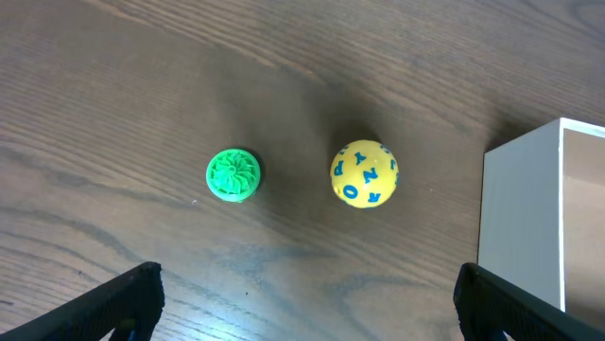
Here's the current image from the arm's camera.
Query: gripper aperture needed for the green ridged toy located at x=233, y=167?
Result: 2.0 in
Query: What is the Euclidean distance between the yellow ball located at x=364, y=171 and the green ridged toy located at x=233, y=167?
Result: 4.8 in
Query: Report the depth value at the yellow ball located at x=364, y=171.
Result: 10.6 in
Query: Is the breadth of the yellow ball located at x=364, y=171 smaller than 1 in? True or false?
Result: False
